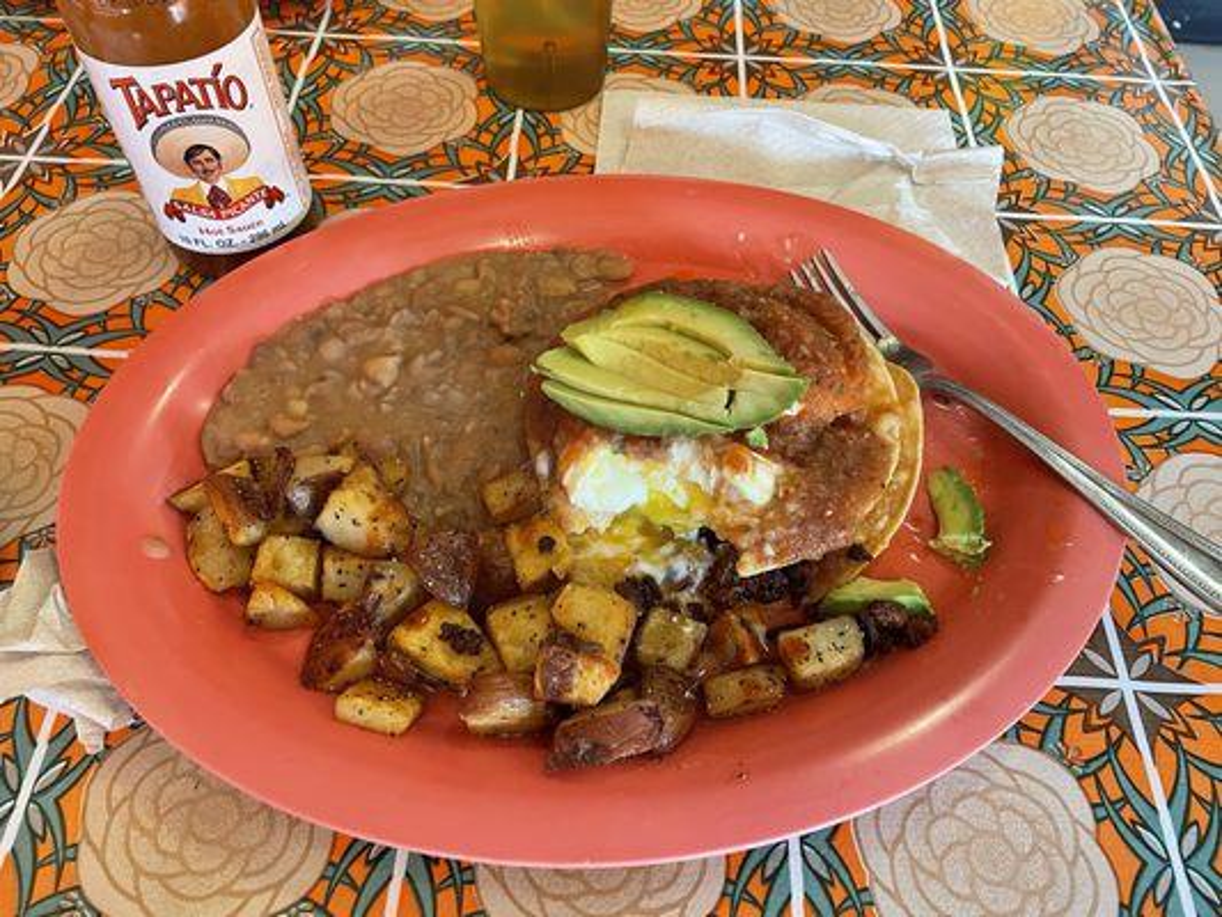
What depth would a depth sensor at the camera report for the diced potato near (445, 645)? Answer: 48.2 cm
distance camera the avocado slice near (688, 326) Answer: 51.4 cm
Tell me how far into the scene the white napkin near (821, 159) sits, measured from the camera. Answer: 65.5 cm
